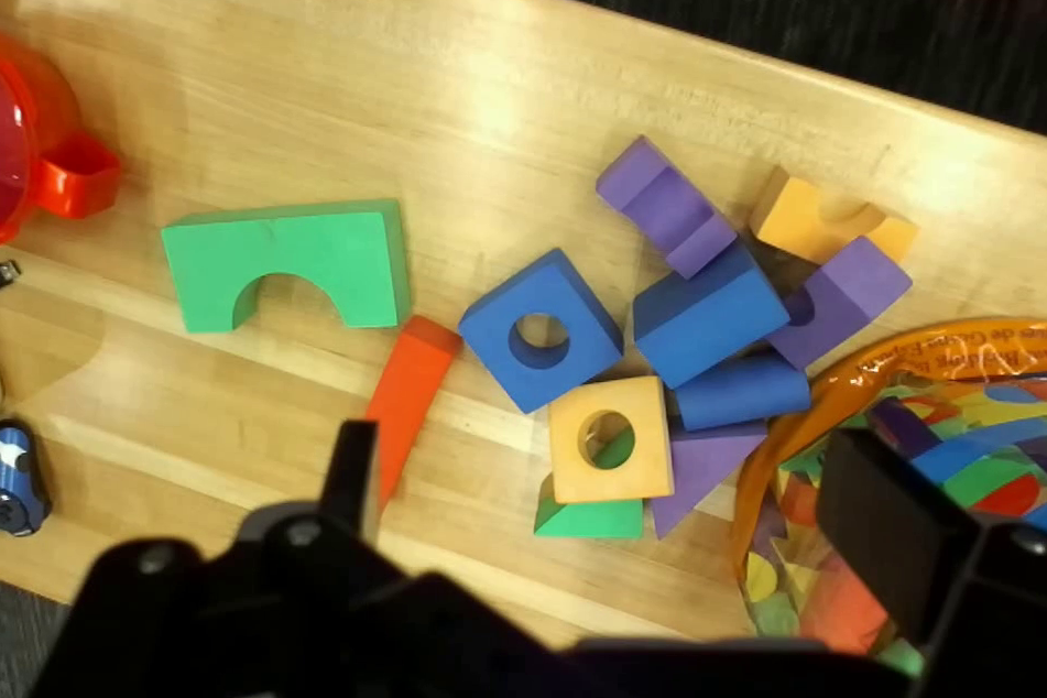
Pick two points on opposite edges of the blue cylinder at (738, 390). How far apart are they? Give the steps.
True span ≈ 7.6 cm
Edge pixels: (675, 406), (804, 374)
Span in pixels = sqrt((804 - 675)^2 + (406 - 374)^2) = 133 px
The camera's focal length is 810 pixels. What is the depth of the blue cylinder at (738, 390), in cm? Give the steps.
Depth = focal length * true span / span in pixels = 810 * 7.6 / 133 = 46.3 cm
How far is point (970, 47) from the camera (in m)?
1.203
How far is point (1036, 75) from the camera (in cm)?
120.0
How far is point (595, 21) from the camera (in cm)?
45.6
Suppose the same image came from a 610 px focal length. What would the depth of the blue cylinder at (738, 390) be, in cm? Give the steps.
Depth = focal length * true span / span in pixels = 610 * 7.6 / 133 = 34.9 cm
